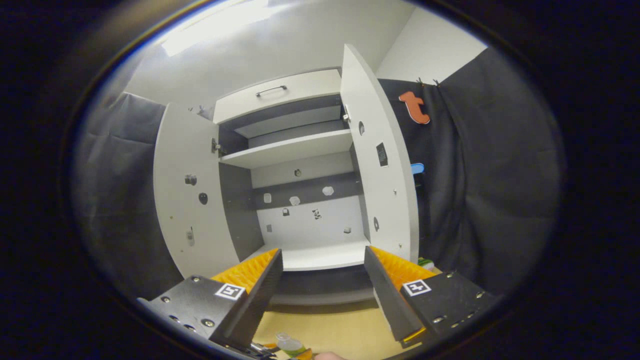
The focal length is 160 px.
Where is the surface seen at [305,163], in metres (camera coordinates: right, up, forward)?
(-0.074, 0.110, 0.744)

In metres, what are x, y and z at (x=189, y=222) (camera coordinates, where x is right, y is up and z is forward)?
(-0.309, -0.103, 0.274)

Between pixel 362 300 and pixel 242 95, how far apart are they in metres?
1.021

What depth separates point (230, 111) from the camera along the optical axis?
450mm

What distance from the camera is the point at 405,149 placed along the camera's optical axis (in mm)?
187

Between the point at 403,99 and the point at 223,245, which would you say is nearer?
the point at 223,245

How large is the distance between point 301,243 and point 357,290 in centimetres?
36.5

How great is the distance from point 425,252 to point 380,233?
0.813 metres

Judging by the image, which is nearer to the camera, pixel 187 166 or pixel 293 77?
pixel 187 166

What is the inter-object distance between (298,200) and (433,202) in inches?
30.98

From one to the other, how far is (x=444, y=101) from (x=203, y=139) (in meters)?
1.425

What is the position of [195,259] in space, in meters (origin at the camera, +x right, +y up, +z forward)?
(-0.290, -0.199, 0.244)

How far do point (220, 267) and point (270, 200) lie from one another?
17.87 inches

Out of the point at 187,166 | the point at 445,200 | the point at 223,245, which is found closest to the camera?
the point at 187,166

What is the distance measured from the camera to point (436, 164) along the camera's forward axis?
788 millimetres

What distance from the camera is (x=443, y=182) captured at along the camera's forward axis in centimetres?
78.1

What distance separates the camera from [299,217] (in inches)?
29.12

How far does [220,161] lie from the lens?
46.6cm

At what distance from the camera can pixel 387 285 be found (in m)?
0.078

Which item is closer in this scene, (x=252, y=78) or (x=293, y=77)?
(x=293, y=77)

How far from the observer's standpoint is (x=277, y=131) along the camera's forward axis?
0.724 metres

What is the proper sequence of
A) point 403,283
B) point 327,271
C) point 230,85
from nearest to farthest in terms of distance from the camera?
point 403,283
point 327,271
point 230,85

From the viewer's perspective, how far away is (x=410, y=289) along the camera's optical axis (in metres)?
0.061
